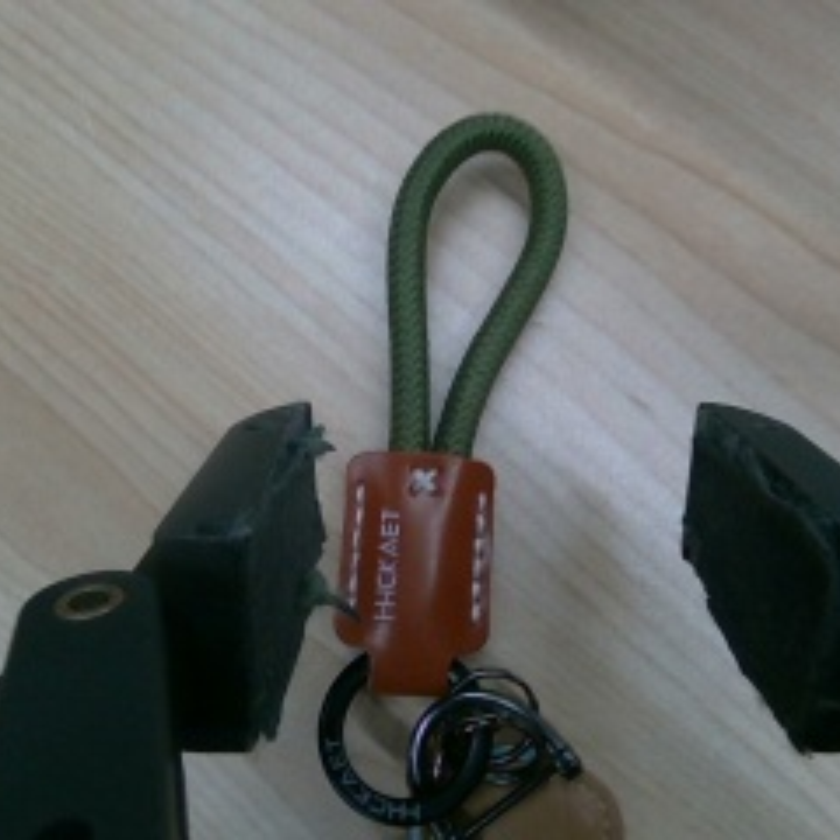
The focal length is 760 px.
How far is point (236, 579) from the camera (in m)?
0.069
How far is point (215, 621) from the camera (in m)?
0.070
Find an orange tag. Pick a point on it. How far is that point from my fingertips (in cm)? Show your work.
Where the fingertips would meet: at (503, 463), depth: about 11.2 cm
Orange tag: at (414, 540), depth: about 12.5 cm
Ahead = object depth - fingertip depth = 12.5 - 11.2 = 1.3 cm
Right of the fingertips: about -1.3 cm
Down from the fingertips: about 1.3 cm
Total distance = sqrt(ahead^2 + right^2 + down^2) = sqrt(1.3^2 + (-1.3)^2 + 1.3^2) = 2.3 cm
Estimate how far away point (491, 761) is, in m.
0.119
